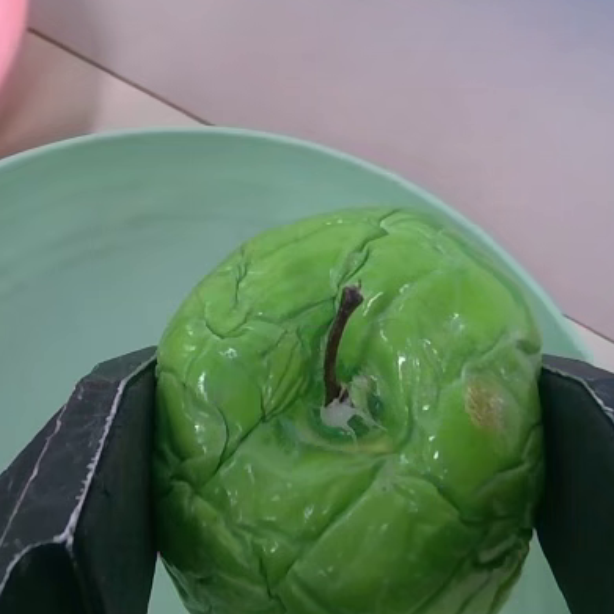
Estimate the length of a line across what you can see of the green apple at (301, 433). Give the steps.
Actual size ≈ 5.1 cm
Opposite edges: (156, 432), (541, 437)
Apparent size = √((541 − 156)² + (437 − 432)²) = 385 px
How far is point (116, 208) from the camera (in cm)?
16.2
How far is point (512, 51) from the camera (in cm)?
22.7
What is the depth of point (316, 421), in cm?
7.8
